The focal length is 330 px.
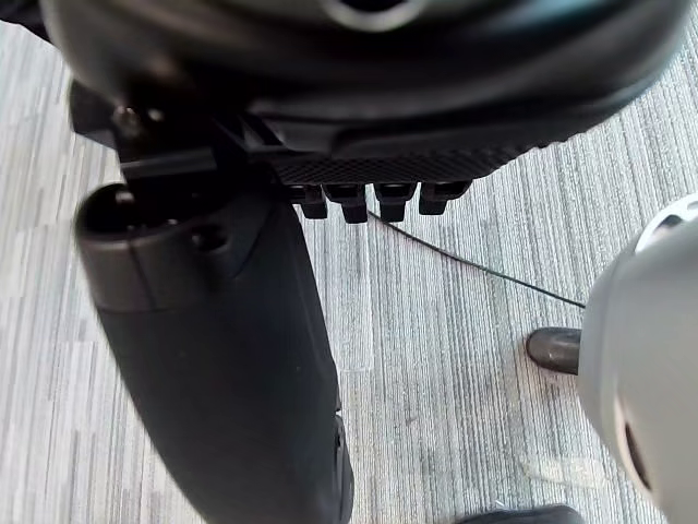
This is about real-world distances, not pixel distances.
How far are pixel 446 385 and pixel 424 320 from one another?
0.115 meters

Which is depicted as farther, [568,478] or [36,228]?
[36,228]

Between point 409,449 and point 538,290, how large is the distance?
34.2 cm

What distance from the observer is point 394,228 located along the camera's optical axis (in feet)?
2.106

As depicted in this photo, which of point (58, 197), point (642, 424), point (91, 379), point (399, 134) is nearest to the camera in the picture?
point (399, 134)

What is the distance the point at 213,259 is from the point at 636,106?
2.425ft

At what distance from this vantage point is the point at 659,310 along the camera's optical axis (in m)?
0.134

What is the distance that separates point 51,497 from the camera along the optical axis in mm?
831

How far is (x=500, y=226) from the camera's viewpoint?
57.6 cm

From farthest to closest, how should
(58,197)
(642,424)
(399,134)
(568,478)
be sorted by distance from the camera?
(58,197)
(568,478)
(642,424)
(399,134)

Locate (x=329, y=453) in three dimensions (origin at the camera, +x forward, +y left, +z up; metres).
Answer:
(0.062, 0.005, -0.035)

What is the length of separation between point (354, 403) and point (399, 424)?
8.8 centimetres

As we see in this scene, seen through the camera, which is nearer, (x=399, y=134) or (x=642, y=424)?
(x=399, y=134)

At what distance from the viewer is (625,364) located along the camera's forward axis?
153mm

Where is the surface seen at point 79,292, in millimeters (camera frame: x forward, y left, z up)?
(938, 798, -66)

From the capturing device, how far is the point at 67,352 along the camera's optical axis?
90.8cm

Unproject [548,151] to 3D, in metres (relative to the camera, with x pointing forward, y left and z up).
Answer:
(0.569, -0.332, 0.204)

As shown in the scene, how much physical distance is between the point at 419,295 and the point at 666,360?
0.473m

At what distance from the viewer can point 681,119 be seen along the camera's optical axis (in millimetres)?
510

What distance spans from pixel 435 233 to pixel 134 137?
1.971 ft

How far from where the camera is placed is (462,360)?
0.558 m

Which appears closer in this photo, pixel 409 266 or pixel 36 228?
pixel 409 266

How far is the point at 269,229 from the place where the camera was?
0.161 ft
